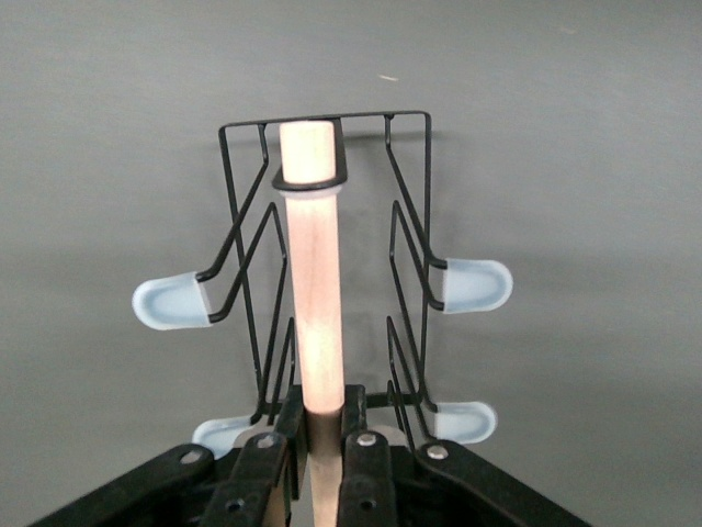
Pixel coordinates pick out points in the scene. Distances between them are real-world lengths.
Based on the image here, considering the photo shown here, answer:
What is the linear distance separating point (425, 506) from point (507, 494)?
2.3 centimetres

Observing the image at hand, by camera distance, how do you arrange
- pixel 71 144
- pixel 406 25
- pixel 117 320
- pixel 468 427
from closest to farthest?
pixel 468 427
pixel 406 25
pixel 71 144
pixel 117 320

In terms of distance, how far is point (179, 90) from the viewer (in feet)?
1.030

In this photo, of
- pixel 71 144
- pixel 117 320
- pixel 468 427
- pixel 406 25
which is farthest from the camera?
pixel 117 320

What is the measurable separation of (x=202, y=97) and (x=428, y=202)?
18.5 centimetres

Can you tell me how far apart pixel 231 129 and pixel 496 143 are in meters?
0.200

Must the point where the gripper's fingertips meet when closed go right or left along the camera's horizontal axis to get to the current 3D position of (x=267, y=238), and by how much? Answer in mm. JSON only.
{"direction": "left", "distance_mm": 59}

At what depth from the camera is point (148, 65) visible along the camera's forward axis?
310 millimetres

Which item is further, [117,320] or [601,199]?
[117,320]

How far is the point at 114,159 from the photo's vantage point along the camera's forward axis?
0.327 meters

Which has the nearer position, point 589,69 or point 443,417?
point 443,417

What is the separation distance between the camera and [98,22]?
304 millimetres

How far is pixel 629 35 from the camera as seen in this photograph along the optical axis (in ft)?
0.989

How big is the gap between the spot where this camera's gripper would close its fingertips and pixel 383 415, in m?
0.217

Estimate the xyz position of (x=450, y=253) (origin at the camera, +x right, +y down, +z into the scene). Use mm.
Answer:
(77, -12, 341)

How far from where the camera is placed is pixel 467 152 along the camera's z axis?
1.056 ft

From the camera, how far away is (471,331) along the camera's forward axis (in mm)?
356

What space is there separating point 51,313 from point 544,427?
1.446ft

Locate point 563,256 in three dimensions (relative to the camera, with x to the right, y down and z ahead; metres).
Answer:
(0.168, -0.010, 0.340)

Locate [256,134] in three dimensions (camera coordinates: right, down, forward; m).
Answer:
(-0.074, -0.101, 0.321)

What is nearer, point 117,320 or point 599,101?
point 599,101

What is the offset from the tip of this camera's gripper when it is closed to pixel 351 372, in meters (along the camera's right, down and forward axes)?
(0.008, 0.028, 0.204)

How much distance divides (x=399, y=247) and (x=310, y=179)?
233 millimetres

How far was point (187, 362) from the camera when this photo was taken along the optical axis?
0.367 metres

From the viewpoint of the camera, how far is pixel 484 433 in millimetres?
169

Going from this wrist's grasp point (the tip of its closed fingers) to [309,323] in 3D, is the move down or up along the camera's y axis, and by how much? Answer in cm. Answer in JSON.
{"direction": "up", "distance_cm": 4.6}

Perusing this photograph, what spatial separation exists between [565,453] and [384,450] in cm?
34.6
